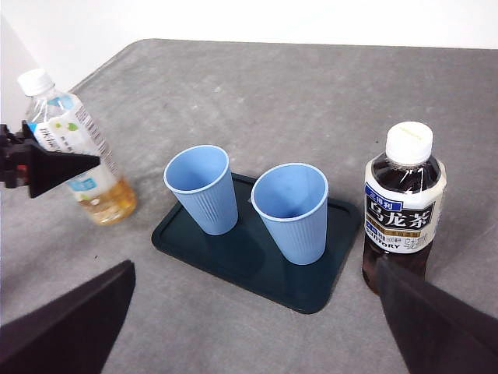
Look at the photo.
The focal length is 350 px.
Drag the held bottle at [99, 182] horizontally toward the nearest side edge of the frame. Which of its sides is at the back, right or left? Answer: right
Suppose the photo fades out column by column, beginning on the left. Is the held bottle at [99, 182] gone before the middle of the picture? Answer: yes
